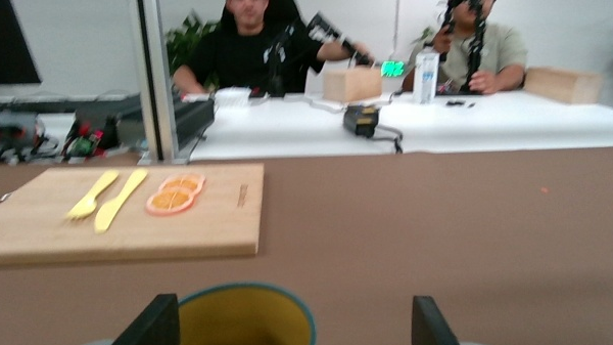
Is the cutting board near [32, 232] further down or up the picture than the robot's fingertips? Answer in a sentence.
The cutting board near [32, 232] is further up in the picture.
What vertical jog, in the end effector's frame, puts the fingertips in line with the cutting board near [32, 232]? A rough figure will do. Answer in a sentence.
The TCP, moving up or down in the tool frame to center on the cutting board near [32, 232], needs to go 3 cm down.
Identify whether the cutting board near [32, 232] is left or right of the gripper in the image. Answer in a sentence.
From the hand's current position, the cutting board is to the left.
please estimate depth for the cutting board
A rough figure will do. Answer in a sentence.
The cutting board sits 42 cm from the camera.
